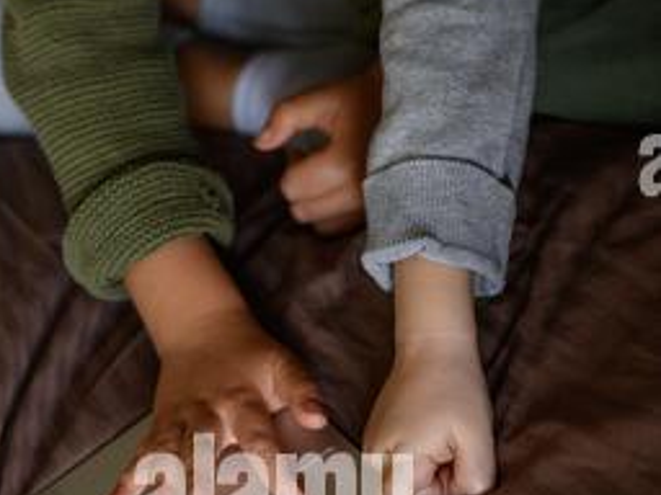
End to end, the ribbed cuff at (143, 220) spans about 0.08 m.
From where the picture was taken, the ribbed cuff at (143, 220) is about 0.98 m away.
